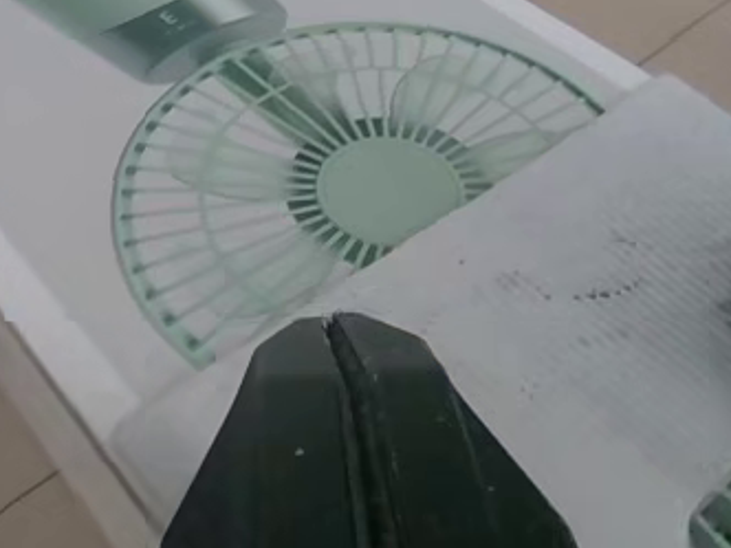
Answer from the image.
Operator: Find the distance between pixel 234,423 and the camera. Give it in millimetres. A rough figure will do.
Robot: Approx. 72 millimetres
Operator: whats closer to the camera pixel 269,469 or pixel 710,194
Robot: Pixel 269,469
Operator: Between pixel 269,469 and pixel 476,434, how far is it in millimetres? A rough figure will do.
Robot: Approx. 18 millimetres
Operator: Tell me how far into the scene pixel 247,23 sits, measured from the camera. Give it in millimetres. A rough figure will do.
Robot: Approx. 213 millimetres
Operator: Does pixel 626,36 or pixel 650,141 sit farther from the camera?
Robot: Pixel 626,36
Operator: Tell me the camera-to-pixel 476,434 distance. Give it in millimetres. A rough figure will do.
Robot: Approx. 73 millimetres
